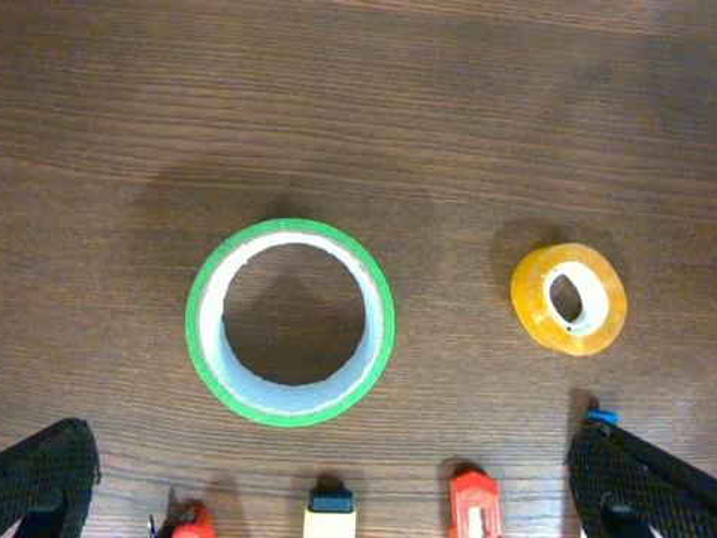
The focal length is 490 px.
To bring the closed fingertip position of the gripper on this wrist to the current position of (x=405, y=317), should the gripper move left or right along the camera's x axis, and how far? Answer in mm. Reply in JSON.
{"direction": "right", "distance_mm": 30}

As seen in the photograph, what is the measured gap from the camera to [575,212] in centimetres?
27.3

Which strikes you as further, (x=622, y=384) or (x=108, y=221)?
(x=622, y=384)

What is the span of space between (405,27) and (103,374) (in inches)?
9.77

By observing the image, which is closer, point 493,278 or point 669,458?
point 669,458

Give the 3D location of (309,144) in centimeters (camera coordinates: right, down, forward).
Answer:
(-2.7, -6.7, 26.2)

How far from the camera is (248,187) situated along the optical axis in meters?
0.258

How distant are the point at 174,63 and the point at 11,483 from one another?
241 millimetres

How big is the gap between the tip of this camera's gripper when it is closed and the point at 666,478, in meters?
0.055

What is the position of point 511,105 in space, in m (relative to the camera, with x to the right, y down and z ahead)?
(0.085, -0.091, 0.273)

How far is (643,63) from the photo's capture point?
0.280 m

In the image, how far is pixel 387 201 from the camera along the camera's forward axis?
0.264 metres

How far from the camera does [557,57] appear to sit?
0.276 meters

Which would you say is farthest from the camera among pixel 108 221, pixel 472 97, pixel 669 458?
pixel 472 97

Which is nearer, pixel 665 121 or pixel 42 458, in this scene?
pixel 42 458

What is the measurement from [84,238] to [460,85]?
0.220 m

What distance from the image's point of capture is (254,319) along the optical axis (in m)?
0.255

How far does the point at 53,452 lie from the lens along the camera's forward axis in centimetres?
7.9

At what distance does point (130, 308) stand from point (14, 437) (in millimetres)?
89

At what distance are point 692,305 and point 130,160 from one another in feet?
1.047

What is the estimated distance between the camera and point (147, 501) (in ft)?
0.810

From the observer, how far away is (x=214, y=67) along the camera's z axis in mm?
259

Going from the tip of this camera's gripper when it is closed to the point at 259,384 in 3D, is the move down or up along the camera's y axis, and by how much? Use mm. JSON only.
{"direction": "down", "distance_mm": 24}

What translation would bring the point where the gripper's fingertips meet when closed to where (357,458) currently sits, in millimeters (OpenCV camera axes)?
(4, 66, 162)

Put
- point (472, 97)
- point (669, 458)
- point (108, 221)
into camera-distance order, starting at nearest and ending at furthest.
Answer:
1. point (669, 458)
2. point (108, 221)
3. point (472, 97)

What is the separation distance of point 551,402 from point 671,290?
0.093 meters

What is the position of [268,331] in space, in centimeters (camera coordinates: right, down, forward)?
(-4.8, 3.3, 25.6)
